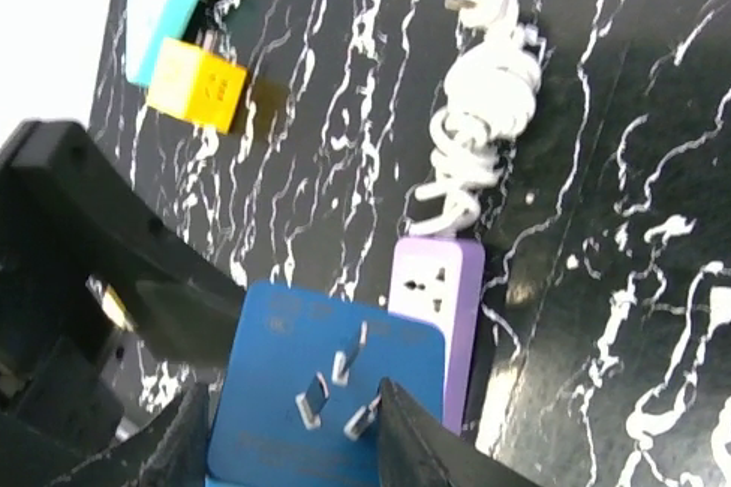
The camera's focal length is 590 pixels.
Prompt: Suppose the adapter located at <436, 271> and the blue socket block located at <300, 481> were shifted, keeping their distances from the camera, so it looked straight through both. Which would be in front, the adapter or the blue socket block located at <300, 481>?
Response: the blue socket block

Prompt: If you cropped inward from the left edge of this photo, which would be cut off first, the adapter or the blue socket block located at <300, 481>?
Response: the blue socket block

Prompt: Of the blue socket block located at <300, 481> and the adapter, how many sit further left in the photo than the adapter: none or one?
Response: one

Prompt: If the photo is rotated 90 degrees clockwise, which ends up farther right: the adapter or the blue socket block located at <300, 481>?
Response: the adapter

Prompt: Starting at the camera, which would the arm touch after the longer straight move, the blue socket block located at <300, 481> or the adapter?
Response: the adapter

